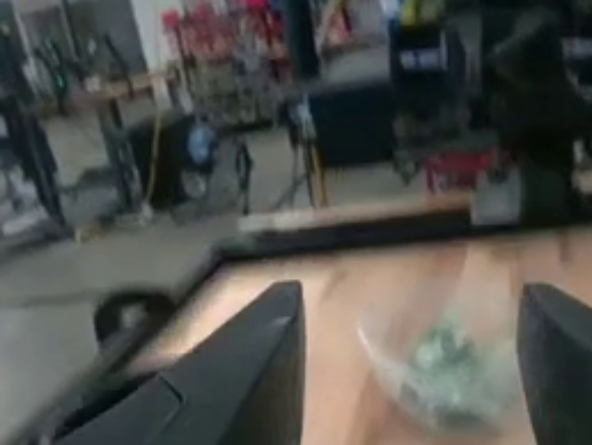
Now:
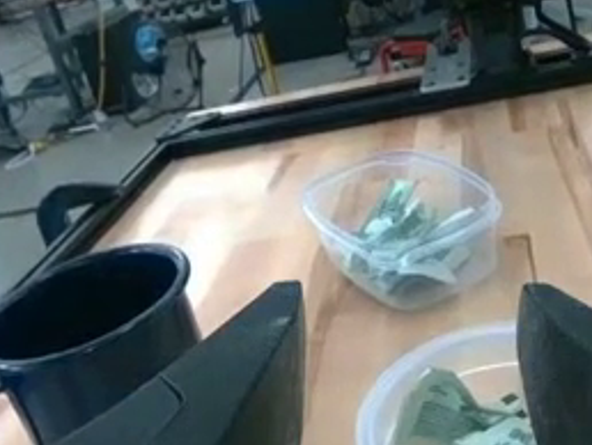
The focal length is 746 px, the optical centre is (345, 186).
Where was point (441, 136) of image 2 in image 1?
[490, 265]
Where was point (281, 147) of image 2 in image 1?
[331, 263]
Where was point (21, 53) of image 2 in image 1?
[78, 145]
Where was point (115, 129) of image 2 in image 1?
[160, 224]
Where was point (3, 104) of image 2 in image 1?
[55, 192]
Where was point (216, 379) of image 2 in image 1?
on the gripper
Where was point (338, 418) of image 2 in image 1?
out of view
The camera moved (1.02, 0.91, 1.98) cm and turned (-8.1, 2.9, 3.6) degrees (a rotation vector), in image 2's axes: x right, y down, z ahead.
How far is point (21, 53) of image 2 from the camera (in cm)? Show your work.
Same point in image 1: (78, 145)
Lens distortion: small
With the camera's turn undone = (78, 145) rotated by (8.1, -2.9, -3.6) degrees = (24, 55)
Parallax in x = 24 − 21 = 3 px, too small to triangulate
Depth ≈ 386.8 cm
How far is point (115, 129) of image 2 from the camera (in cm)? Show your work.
Same point in image 1: (160, 224)
Lens distortion: small
With the camera's turn undone = (160, 224) rotated by (8.1, -2.9, -3.6) degrees = (118, 131)
Parallax in x = 118 − 115 = 3 px, too small to triangulate
Depth ≈ 335.5 cm
